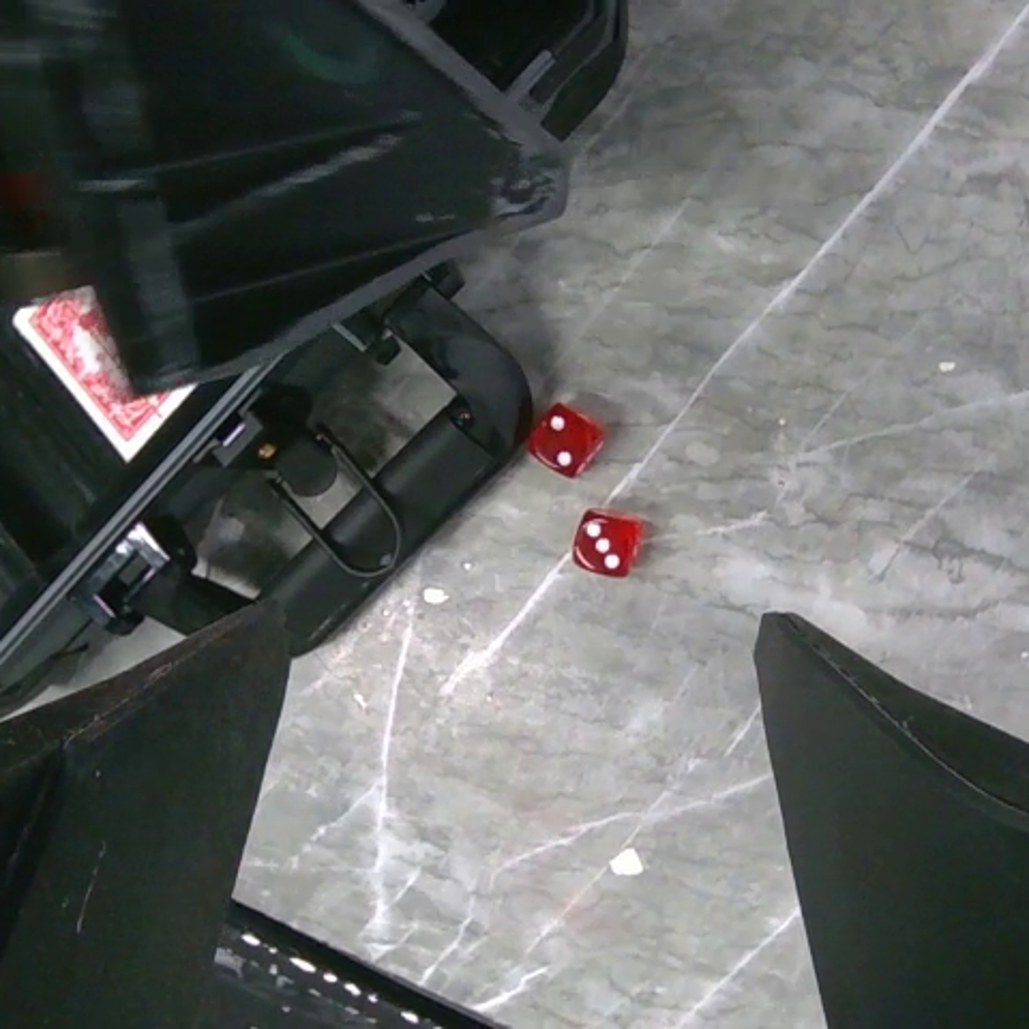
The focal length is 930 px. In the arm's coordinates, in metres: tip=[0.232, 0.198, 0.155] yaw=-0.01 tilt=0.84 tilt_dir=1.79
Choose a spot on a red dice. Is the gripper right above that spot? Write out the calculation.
Red dice: pixel (564, 438)
Spot straight below the gripper: (656, 543)
Offset right in the picture ≈ -0.025 m
Offset up in the picture ≈ 0.032 m
Picture right, in the arm's axes = (cos(yaw), sin(yaw)) = (cos(-0.01), sin(-0.01)) = (1.000, -0.010)
Picture up, in the arm's axes = (-sin(yaw), cos(yaw)) = (0.010, 1.000)
Move = offset right × picture right + offset up × picture up = -0.025 × (1.000, -0.010) + 0.032 × (0.010, 1.000) = (-0.025, 0.032) m
New position = tip + move = (0.232, 0.198) + (-0.025, 0.032) = (0.207, 0.230) m
Length of the move = √((-0.025)² + 0.032²) = 0.041 m
Lined up (within 0.02 m)? 0.041 ≥ 0.02, so no
